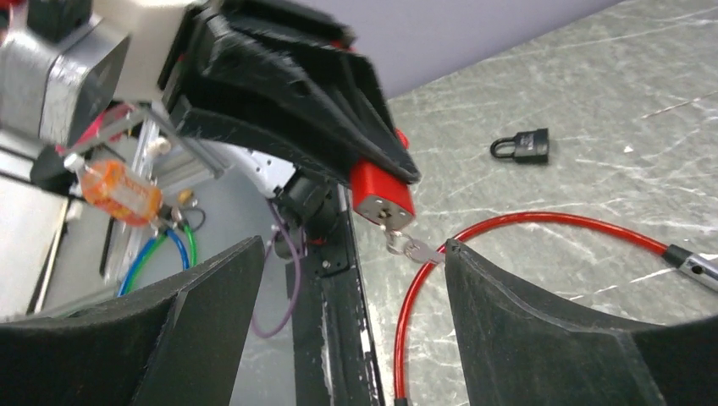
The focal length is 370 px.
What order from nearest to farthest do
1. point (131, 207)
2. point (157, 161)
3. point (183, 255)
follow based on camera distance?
point (183, 255) < point (131, 207) < point (157, 161)

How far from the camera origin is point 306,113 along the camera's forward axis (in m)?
0.182

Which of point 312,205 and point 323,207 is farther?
point 323,207

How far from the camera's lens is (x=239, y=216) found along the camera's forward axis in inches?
29.71

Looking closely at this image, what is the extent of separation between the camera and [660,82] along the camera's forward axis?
0.573 meters

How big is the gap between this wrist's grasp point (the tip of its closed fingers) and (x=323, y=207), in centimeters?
45.7

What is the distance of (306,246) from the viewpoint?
638mm

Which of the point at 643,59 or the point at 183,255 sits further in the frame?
the point at 183,255

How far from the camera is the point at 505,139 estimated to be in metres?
0.604

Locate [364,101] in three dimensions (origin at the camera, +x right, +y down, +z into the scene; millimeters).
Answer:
(-1, -59, 218)

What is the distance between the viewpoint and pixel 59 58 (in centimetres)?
12.1

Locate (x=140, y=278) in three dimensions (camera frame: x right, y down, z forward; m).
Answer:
(-0.465, 0.160, 0.754)

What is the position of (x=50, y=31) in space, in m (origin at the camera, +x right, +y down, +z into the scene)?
(-0.103, -0.055, 0.118)

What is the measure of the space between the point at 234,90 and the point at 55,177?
1.988 metres

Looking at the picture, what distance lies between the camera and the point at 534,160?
0.568m

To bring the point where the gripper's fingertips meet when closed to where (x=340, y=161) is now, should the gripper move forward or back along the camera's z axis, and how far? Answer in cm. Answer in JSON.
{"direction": "forward", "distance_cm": 6.1}

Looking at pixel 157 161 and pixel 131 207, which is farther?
pixel 157 161

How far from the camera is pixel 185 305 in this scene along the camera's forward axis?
0.282 feet

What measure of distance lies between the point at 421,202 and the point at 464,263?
50.2cm

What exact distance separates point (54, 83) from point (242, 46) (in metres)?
0.066

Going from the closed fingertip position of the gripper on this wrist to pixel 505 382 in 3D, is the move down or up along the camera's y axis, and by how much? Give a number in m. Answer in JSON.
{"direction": "down", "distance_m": 0.022}

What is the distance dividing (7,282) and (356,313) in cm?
280.3

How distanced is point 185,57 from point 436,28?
65.5cm

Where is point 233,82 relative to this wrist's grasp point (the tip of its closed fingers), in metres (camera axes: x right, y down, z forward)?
(-0.054, -0.072, 0.015)

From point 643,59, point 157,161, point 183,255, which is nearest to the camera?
point 643,59

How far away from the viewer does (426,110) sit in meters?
0.731

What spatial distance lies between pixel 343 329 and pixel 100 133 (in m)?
1.148
